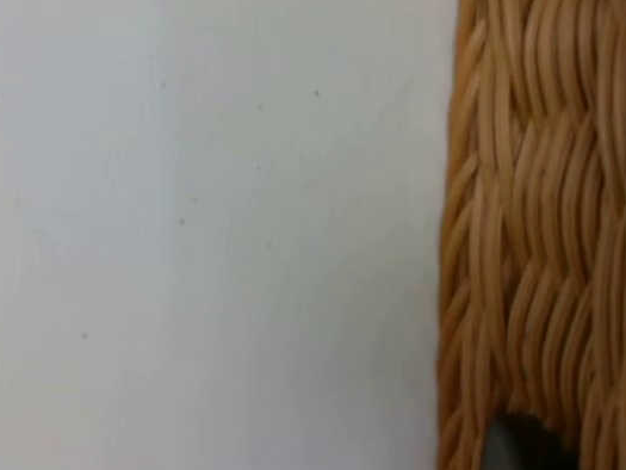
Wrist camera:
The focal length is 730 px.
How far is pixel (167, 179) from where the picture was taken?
12.5 centimeters

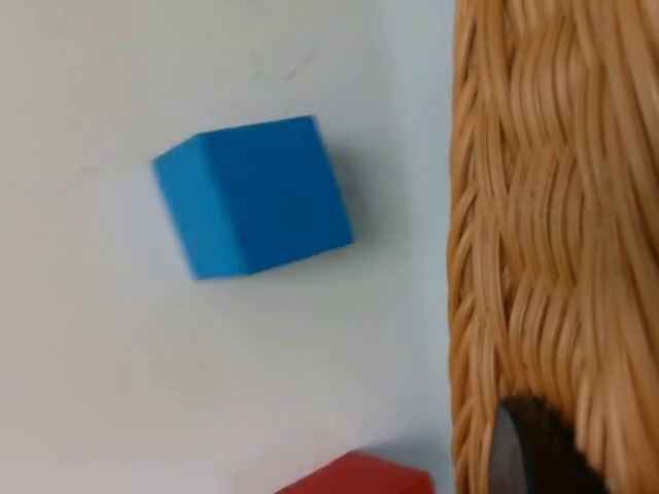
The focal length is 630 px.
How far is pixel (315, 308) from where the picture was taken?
29.8 centimeters

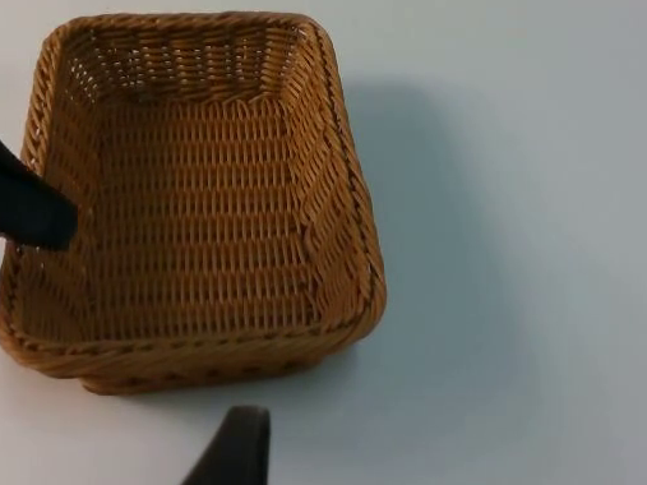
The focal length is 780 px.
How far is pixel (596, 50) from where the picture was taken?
67.5 centimeters

